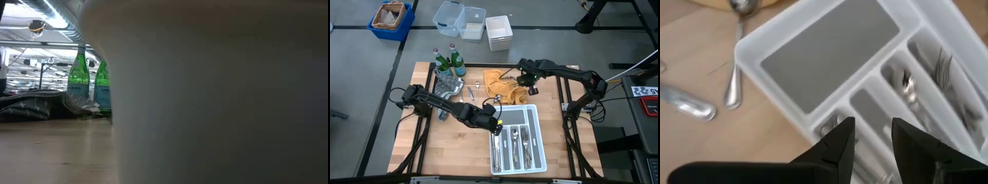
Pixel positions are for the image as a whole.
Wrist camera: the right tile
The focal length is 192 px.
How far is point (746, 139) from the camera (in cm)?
24.1
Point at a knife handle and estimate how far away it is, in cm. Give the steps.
Position in the image: (687, 104)
Edge pixels: (681, 112), (690, 93)
Size in pixels = sqrt((690 - 681)^2 + (112 - 93)^2) = 21 px
Physical size ≈ 2.4 cm
Distance = focal length * physical size / size in pixels = 192 * 2.4 / 21 = 21.9 cm
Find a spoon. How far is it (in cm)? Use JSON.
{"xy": [733, 91], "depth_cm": 24.1}
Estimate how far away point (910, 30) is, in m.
0.299
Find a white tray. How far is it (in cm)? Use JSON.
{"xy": [772, 29], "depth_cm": 22.8}
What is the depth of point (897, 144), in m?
0.092
